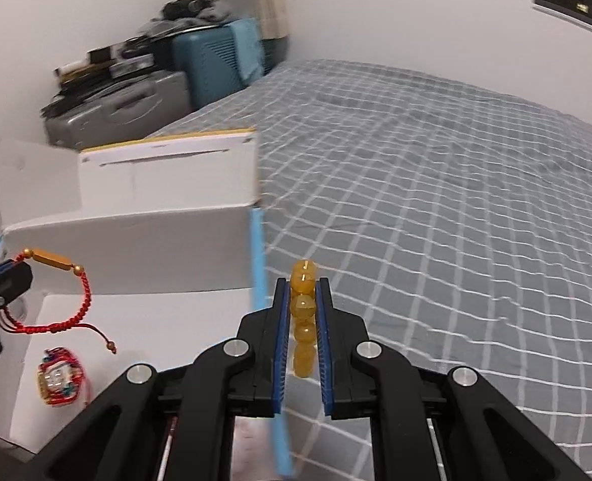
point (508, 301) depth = 0.331 metres
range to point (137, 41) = 0.789 metres
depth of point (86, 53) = 0.707 metres
